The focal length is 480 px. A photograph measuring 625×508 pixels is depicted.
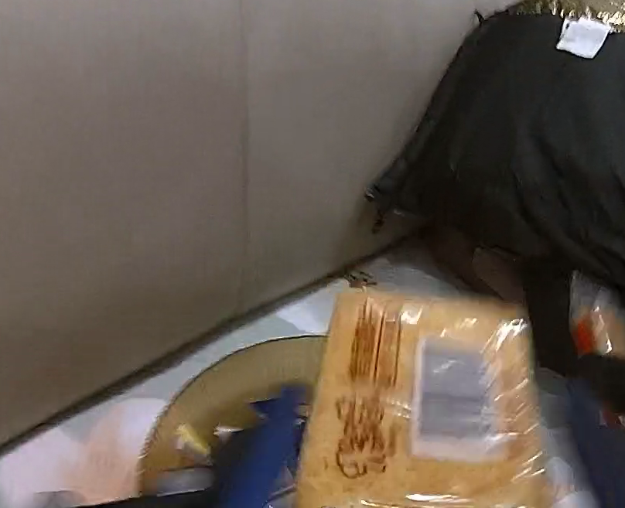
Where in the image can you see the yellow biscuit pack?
(422, 439)

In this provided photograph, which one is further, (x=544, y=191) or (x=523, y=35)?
(x=523, y=35)

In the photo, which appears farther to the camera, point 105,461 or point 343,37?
point 343,37

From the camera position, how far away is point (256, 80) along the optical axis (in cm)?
32.6

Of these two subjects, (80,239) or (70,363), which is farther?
(70,363)

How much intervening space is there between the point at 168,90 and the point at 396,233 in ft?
1.105

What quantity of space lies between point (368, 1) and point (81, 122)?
0.844 ft

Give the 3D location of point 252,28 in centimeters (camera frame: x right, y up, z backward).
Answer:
(-4.8, 15.5, -30.7)

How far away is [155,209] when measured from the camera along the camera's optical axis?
12.25 inches

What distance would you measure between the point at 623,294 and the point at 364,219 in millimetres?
262

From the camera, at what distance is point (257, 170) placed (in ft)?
1.189

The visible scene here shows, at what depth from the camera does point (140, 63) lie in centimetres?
26.0

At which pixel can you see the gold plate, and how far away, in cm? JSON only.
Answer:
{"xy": [244, 366], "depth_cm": 33.2}

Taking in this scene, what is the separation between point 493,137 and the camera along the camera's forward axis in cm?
37.3

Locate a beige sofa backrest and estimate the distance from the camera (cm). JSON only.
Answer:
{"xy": [82, 122], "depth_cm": 24.9}

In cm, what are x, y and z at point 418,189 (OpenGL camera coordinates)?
(9.6, 6.0, -42.7)

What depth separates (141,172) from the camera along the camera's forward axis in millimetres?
293

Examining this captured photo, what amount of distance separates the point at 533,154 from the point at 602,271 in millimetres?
113

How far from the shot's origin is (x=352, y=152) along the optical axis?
0.425 m

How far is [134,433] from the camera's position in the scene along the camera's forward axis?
1.091 feet
